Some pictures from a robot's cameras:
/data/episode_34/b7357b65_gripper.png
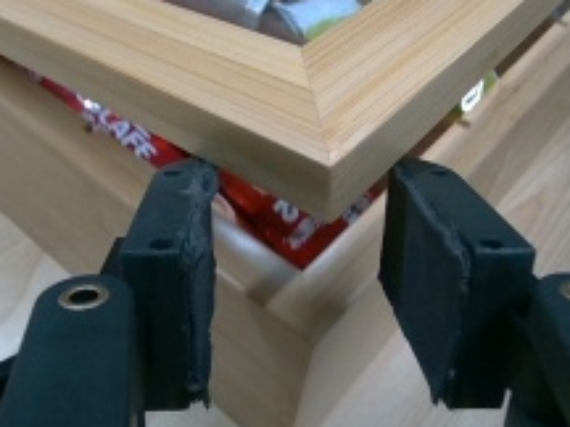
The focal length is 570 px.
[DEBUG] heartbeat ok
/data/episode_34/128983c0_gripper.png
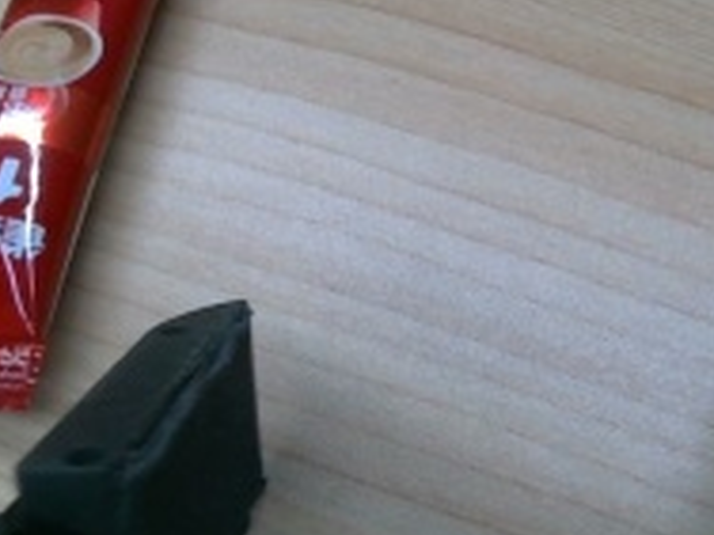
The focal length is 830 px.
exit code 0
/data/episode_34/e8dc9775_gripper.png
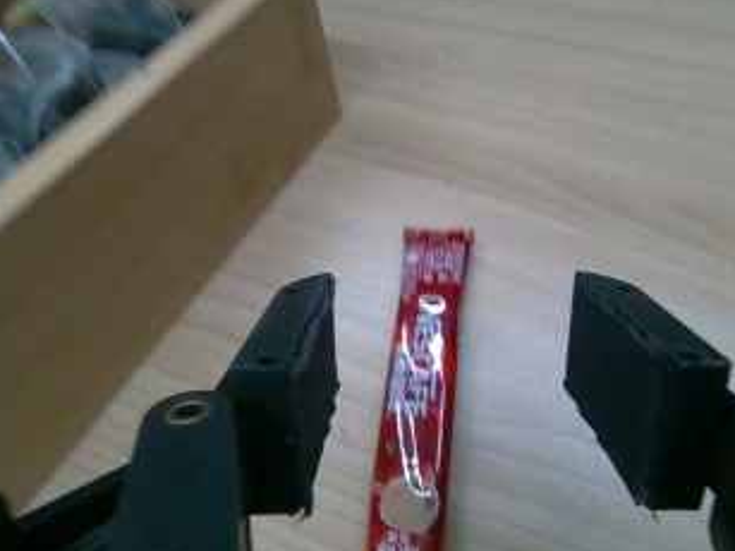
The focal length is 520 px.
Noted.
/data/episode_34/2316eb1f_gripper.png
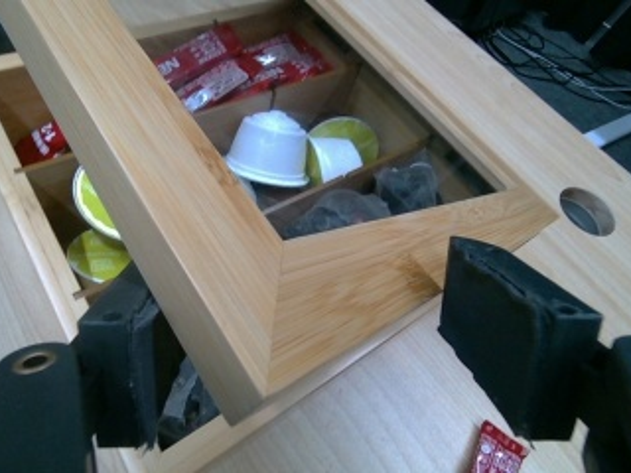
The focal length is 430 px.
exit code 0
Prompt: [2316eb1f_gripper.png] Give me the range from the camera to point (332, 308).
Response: 8.7cm.

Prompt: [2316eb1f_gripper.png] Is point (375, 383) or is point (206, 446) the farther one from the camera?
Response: Point (375, 383).

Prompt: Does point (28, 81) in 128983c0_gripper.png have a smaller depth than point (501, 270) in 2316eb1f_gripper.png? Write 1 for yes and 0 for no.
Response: 0

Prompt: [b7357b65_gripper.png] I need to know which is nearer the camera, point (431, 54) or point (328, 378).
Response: Point (431, 54).

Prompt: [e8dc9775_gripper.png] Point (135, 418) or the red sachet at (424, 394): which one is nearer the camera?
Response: The red sachet at (424, 394).

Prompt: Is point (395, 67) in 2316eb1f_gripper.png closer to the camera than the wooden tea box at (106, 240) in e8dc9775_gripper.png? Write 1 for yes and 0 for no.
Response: 0

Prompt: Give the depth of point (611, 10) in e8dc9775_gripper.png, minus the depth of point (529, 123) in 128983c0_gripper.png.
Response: 15.0cm.

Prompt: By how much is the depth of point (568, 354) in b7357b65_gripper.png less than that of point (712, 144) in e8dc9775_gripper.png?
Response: 15.1cm.

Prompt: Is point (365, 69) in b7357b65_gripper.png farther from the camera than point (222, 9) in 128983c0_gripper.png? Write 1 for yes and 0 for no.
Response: 0

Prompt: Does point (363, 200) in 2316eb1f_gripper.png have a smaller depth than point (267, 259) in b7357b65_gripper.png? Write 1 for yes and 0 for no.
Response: 0

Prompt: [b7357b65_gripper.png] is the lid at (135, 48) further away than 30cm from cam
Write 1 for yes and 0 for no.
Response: 0

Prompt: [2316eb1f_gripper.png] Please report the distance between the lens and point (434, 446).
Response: 24.2cm.

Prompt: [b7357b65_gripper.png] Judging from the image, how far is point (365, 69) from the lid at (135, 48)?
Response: 4.5cm.

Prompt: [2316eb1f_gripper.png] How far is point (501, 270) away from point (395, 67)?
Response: 22.6cm.

